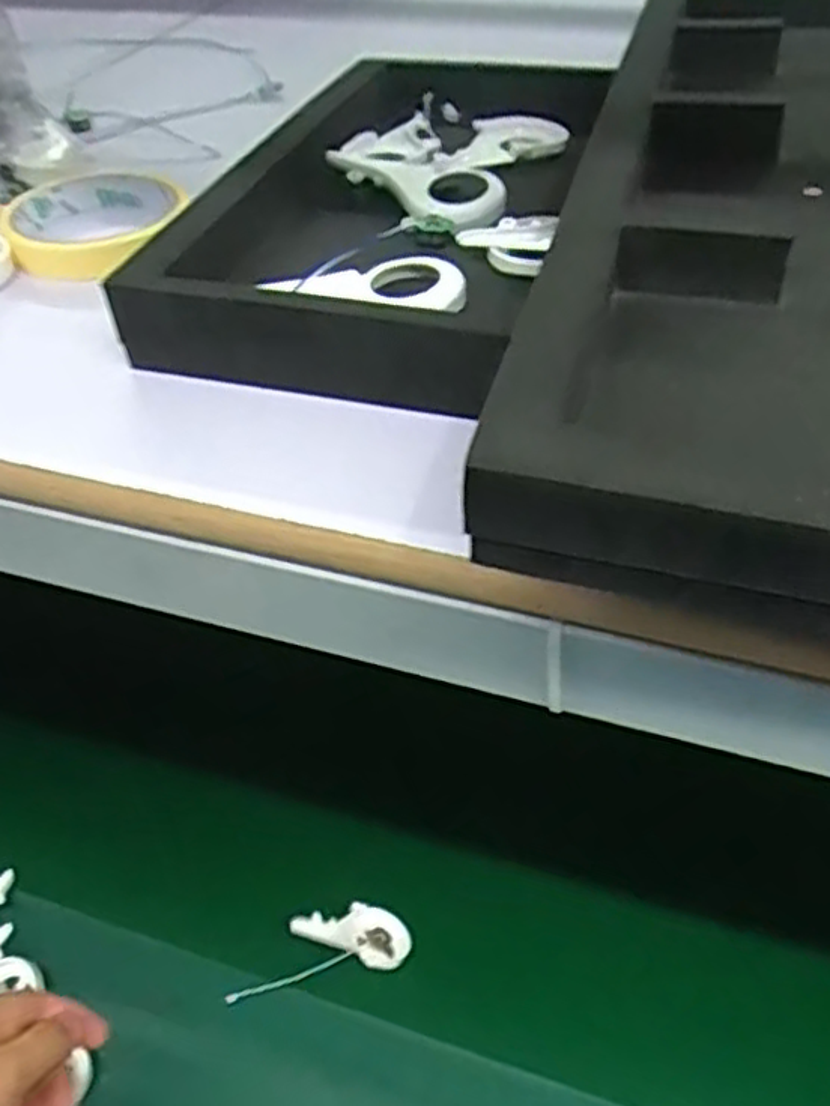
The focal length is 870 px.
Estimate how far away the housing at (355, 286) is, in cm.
35.2
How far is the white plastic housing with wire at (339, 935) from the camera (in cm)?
59.7
